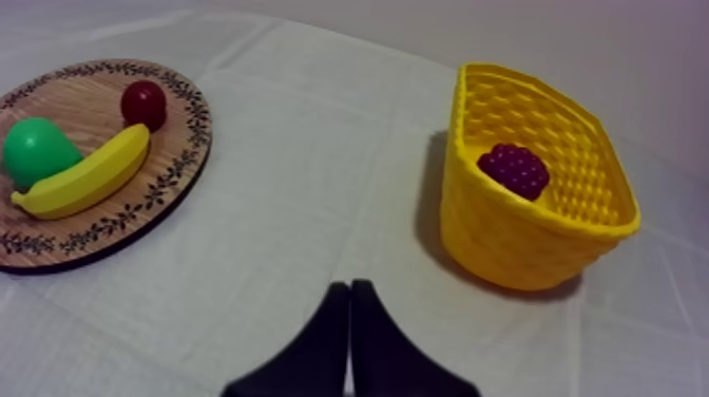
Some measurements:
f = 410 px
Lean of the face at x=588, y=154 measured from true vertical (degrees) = 9
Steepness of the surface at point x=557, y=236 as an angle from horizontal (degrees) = 86
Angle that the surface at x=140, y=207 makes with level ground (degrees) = 4
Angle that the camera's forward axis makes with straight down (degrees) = 45
